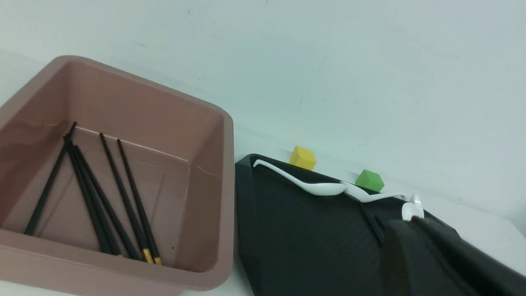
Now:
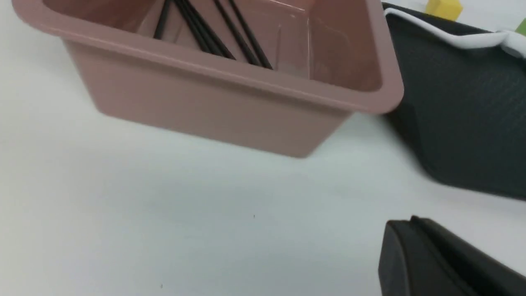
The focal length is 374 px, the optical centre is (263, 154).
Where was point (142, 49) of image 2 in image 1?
[18, 250]
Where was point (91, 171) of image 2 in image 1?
out of view
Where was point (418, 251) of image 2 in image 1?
on the gripper
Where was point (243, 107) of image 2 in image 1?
[105, 280]
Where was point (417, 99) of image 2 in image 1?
[269, 246]
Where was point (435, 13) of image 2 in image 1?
[296, 163]
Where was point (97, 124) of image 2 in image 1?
out of view
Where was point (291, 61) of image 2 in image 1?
[168, 211]
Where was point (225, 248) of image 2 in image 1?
out of view
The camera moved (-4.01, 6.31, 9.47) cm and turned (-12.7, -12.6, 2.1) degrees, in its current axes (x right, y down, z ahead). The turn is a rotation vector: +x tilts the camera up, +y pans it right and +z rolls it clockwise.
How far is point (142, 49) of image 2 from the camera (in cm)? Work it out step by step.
Match in image 1: (18, 250)
Lens distortion: small
Corrected for the turn = (18, 250) rotated by (12.7, 12.6, -2.1) degrees = (129, 166)
Parallax in y = 166 - 49 = 117 px
Pixels from centre = 166 - 154 = 12 px
Depth = (focal length × move down - pixels from centre × move ahead) / parallax = (374 × 6.31 - 12 × 9.47) / 117 = (2359.94 - 113.64) / 117 = 2246.3 / 117 = 19.2 cm
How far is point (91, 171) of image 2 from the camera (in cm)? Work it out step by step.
Match in image 1: out of view, so can't triangulate
Depth by eye ≈ 24.5 cm
